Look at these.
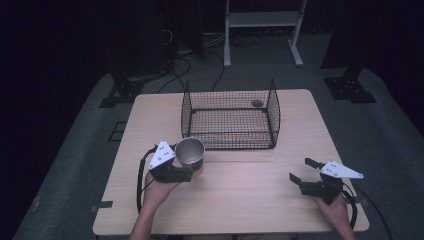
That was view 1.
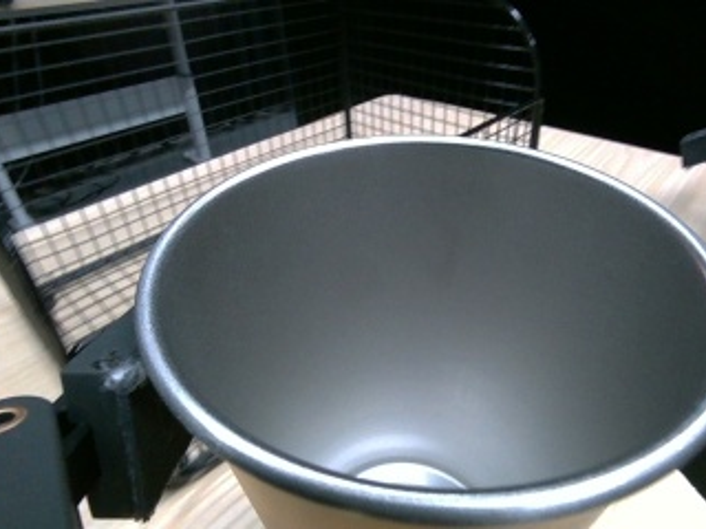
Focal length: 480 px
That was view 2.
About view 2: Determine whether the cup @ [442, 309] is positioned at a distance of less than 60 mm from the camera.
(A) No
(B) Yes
(A) No

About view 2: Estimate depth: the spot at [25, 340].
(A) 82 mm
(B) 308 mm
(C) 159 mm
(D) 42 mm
(B) 308 mm

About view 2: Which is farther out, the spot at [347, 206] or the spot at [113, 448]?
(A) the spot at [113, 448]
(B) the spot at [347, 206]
(B) the spot at [347, 206]

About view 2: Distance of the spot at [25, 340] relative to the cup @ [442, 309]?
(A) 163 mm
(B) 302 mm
(B) 302 mm

